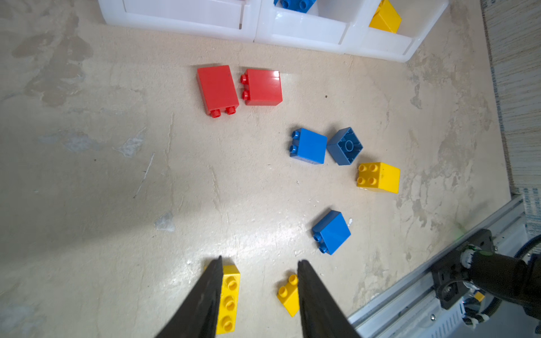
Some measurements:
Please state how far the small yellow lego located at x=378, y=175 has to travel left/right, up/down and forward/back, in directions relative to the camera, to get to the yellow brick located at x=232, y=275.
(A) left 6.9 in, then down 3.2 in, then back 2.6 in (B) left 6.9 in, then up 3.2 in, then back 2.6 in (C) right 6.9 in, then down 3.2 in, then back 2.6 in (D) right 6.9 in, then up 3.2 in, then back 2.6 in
A
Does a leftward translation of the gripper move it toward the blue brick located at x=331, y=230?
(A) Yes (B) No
B
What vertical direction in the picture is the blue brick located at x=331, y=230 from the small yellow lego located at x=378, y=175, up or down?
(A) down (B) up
A
